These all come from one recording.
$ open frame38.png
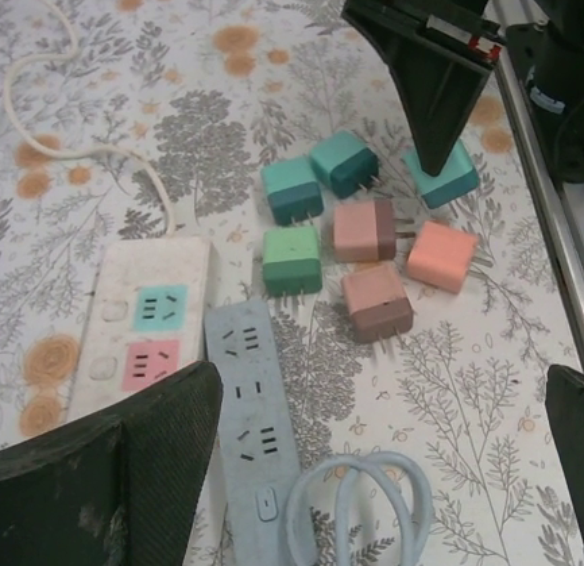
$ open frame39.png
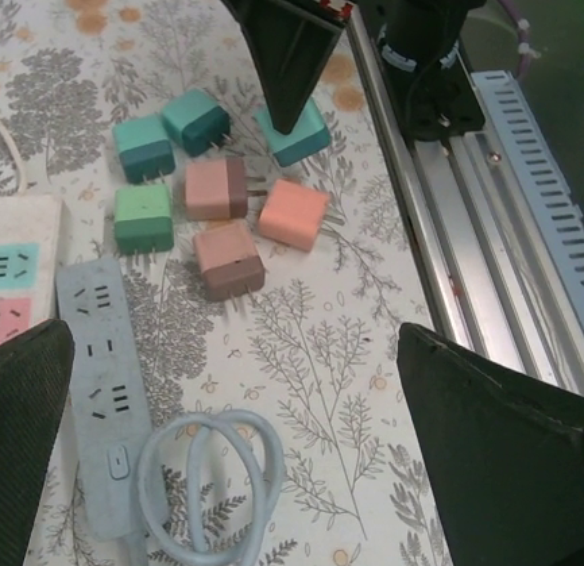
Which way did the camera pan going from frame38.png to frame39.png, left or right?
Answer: right
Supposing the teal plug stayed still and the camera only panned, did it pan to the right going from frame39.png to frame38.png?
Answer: no
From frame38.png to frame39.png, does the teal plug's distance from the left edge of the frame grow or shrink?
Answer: shrink
